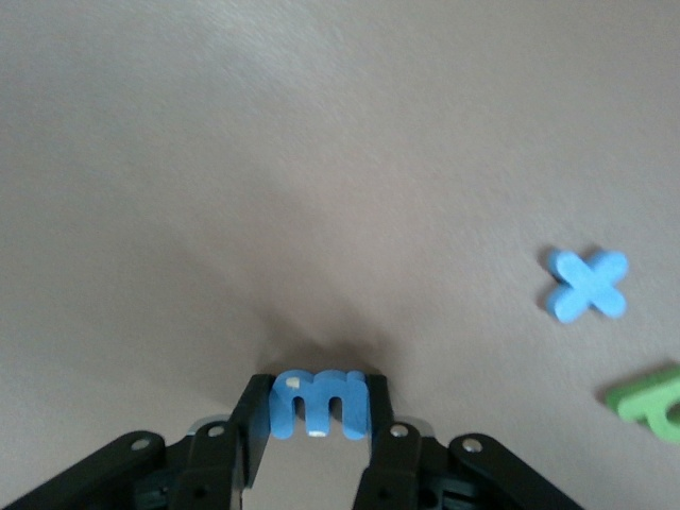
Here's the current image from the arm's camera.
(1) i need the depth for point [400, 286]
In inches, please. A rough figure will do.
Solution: 6 inches
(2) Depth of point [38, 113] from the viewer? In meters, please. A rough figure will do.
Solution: 0.14 meters
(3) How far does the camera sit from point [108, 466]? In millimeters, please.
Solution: 100 millimeters
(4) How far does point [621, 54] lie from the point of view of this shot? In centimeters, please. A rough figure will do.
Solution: 14 centimeters
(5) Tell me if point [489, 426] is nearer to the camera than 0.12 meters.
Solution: No
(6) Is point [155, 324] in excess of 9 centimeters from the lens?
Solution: Yes
